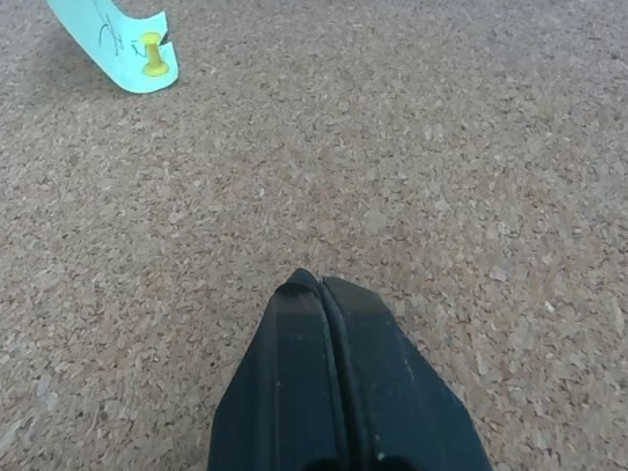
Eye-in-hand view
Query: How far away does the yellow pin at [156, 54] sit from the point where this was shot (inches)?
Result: 6.5 in.
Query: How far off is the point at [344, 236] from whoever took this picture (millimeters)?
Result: 121 mm.
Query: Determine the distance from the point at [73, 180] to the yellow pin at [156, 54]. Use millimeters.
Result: 53 mm.
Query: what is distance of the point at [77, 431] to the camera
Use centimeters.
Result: 9.2 cm.
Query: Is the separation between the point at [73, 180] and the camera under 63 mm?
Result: No.
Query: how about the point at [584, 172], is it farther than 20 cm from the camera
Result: No.
